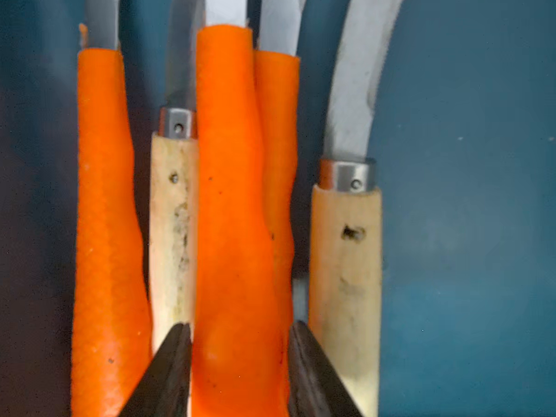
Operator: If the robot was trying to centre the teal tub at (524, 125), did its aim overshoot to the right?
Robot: no
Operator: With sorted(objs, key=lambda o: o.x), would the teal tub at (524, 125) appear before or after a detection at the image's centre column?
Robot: after
